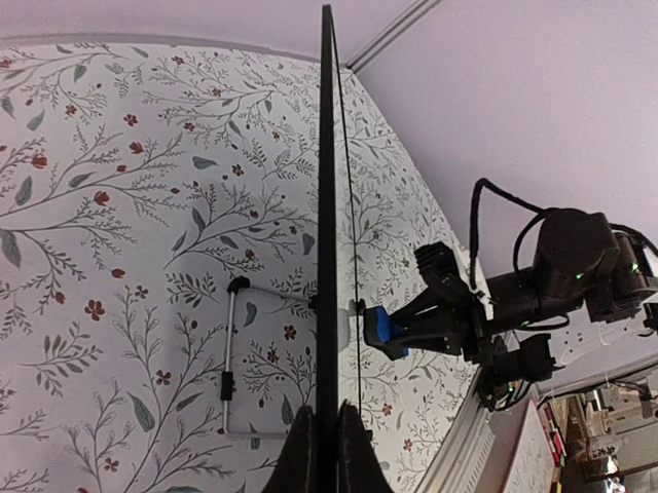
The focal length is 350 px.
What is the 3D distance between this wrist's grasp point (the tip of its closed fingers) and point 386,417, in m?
0.354

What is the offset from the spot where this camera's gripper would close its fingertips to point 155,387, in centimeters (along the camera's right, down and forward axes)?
(-13.9, 6.7, 15.2)

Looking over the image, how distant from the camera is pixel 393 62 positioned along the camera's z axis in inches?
31.16

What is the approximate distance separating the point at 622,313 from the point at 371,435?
12.08 inches

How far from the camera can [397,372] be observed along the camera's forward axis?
0.445 meters

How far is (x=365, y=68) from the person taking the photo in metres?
0.841

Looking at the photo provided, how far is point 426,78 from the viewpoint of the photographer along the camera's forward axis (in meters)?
0.755

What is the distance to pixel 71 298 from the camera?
0.227 m

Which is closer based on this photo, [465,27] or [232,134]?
[232,134]

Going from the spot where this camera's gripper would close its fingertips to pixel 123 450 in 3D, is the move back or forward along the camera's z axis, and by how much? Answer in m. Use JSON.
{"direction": "forward", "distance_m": 0.111}

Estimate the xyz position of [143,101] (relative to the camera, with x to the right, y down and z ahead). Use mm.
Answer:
(-214, -165, 351)

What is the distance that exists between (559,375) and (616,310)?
65.7 cm

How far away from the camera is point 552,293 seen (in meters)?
0.263

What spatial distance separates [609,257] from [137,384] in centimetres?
40.0

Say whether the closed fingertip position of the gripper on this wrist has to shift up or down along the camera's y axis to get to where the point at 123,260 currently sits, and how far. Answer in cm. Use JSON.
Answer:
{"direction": "up", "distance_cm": 3.6}

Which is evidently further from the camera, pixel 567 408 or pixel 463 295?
pixel 567 408

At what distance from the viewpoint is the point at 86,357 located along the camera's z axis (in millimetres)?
218

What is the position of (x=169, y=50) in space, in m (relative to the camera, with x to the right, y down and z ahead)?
(-0.221, -0.270, 0.411)

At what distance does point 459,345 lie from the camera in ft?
1.033

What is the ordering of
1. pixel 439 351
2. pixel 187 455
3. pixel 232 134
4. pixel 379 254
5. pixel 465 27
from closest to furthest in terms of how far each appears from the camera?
pixel 187 455 < pixel 439 351 < pixel 232 134 < pixel 379 254 < pixel 465 27

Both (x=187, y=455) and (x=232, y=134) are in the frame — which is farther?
(x=232, y=134)

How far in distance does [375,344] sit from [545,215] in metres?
0.198

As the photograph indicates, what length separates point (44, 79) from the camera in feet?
0.875

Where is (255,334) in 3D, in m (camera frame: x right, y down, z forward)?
(-0.069, 0.091, 0.332)

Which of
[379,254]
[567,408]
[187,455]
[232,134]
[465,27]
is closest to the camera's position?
[187,455]

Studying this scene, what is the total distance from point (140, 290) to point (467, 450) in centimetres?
53.0

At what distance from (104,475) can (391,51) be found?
3.105 ft
